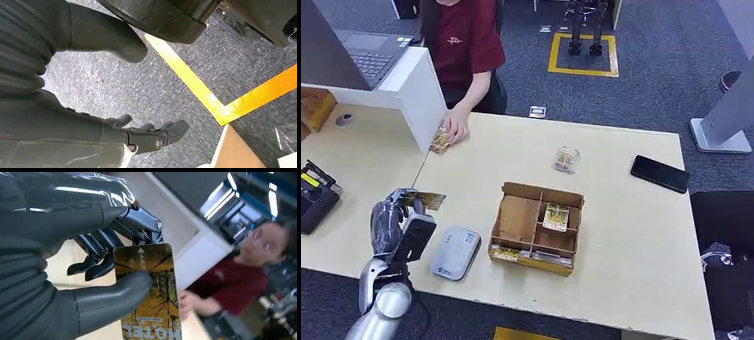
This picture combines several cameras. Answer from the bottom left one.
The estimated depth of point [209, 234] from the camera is 37.6 centimetres.
